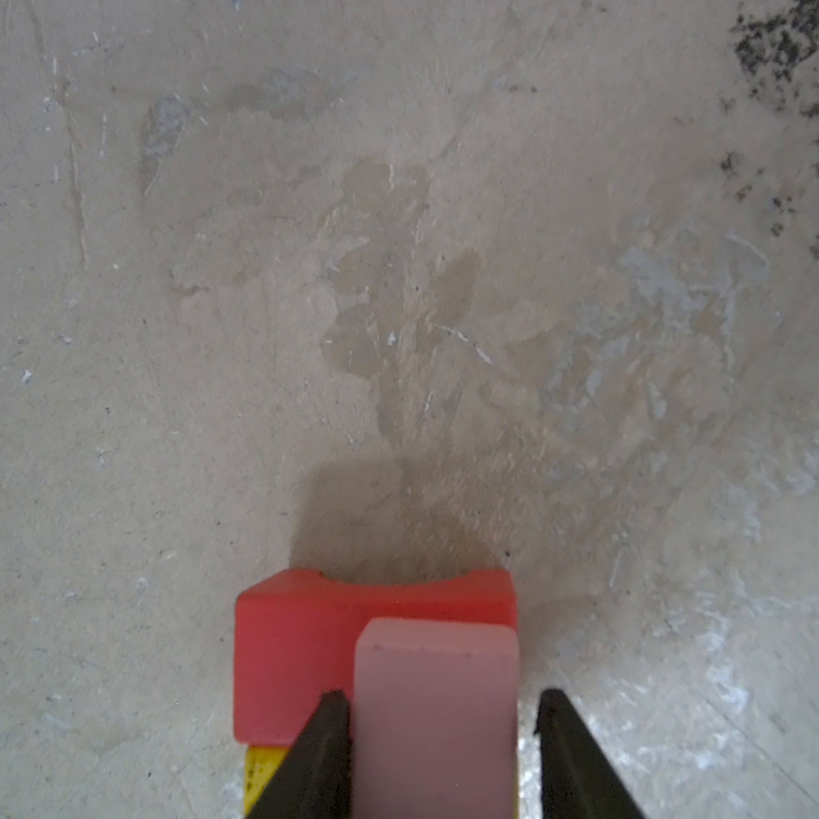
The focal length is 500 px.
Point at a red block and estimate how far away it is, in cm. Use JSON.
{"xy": [300, 616], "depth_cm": 10.6}
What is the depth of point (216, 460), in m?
0.14
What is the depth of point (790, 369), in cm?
13.0
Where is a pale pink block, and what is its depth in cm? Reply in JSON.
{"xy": [438, 672], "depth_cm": 8.8}
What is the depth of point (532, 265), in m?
0.14
